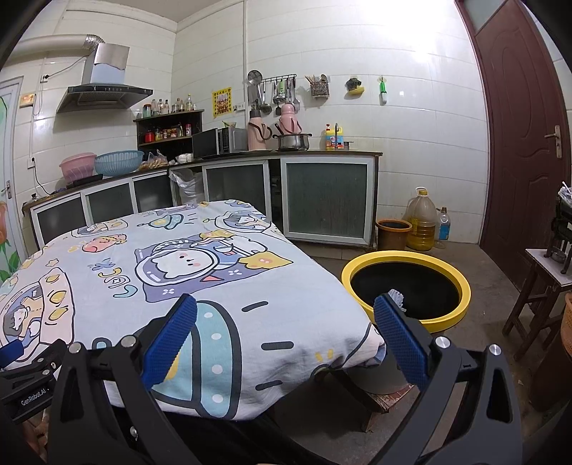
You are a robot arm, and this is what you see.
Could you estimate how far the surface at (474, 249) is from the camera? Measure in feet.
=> About 4.7 feet.
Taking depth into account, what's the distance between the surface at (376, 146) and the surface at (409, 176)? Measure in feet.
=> About 1.3 feet.
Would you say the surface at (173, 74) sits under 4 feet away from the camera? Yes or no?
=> No.
